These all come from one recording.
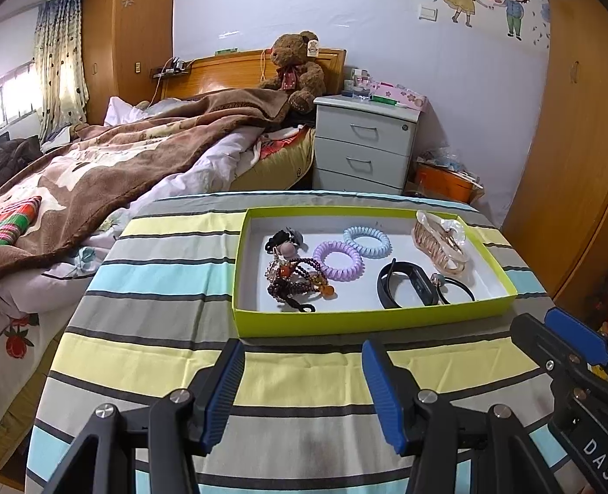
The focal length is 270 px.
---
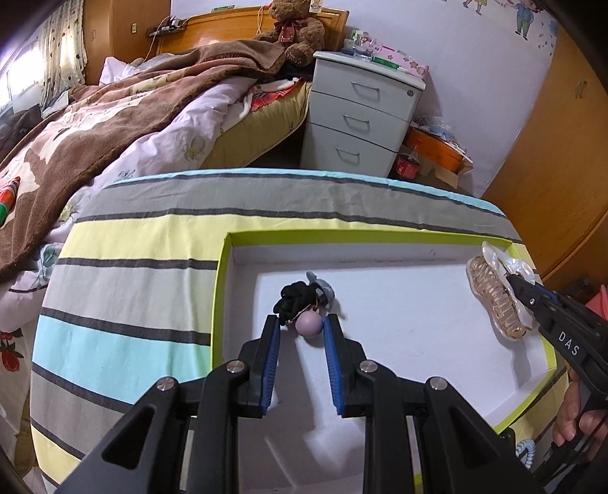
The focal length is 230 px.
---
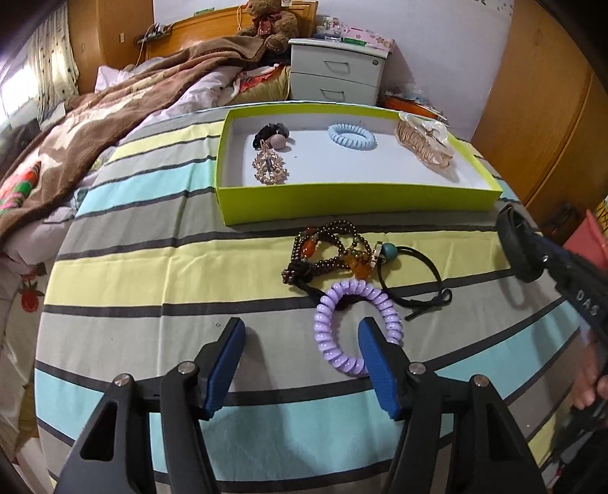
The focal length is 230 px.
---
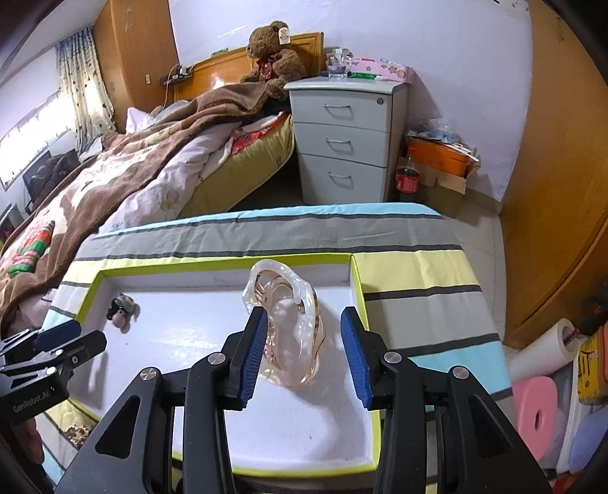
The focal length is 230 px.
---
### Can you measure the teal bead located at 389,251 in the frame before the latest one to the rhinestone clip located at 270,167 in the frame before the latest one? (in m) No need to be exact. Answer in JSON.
{"answer_m": 0.12}

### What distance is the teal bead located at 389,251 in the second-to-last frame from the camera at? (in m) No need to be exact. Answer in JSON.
{"answer_m": 0.14}

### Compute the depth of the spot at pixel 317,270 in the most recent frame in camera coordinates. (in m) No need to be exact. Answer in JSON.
{"answer_m": 0.19}

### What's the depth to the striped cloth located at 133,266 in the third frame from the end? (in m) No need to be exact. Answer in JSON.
{"answer_m": 0.14}

